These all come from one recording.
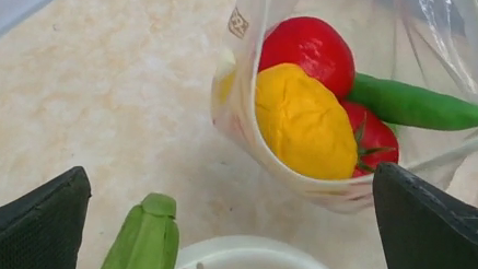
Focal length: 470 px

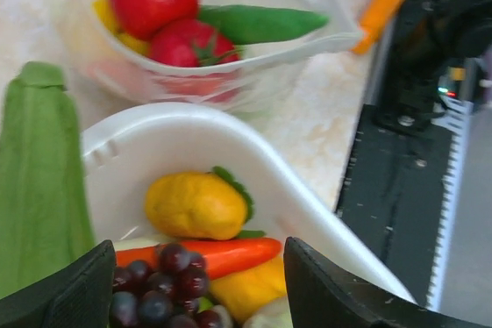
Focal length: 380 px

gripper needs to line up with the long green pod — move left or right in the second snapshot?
Left
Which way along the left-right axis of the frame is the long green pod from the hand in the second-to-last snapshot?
Right
